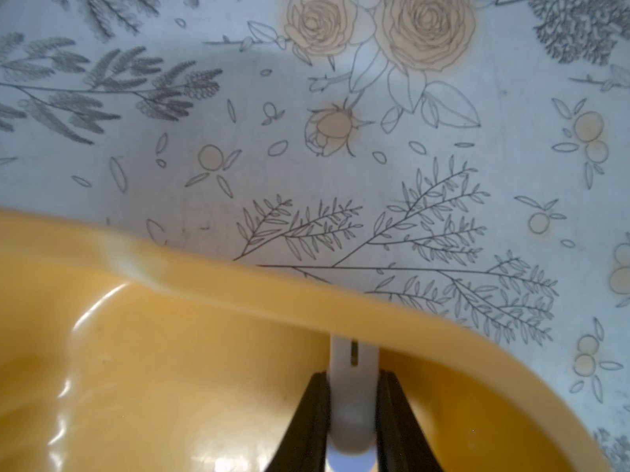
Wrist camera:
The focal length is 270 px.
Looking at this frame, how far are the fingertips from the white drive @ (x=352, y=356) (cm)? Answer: 1.8 centimetres
